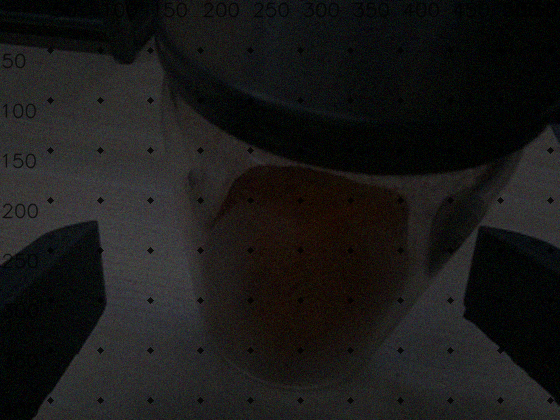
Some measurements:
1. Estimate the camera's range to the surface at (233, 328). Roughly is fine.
Roughly 122mm.
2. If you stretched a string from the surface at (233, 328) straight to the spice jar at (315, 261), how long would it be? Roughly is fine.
Roughly 53mm.
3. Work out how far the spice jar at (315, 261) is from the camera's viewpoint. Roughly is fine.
Roughly 82mm.
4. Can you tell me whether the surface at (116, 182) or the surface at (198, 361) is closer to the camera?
The surface at (198, 361).
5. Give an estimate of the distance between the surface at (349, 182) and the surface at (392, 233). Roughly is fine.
Roughly 17mm.
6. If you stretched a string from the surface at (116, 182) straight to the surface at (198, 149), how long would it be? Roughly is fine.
Roughly 177mm.
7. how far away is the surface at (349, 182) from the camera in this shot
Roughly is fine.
Roughly 66mm.
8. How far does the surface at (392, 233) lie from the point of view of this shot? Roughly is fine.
Roughly 76mm.
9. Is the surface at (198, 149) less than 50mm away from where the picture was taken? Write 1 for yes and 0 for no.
0
